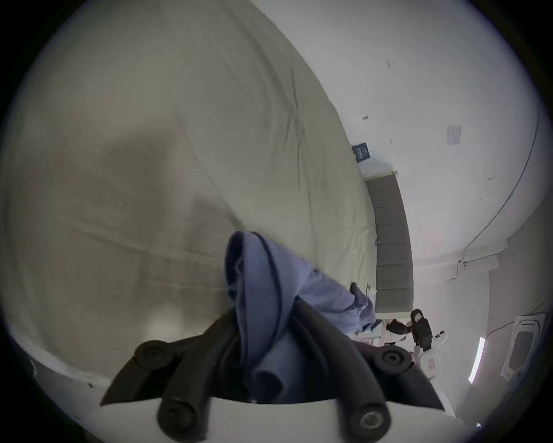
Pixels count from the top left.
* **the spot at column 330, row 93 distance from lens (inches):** 31.2
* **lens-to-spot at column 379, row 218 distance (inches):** 43.7
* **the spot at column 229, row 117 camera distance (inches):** 5.6
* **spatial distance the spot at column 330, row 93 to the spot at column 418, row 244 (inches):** 126.7
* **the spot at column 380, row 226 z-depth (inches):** 42.4
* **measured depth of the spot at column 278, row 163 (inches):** 8.1
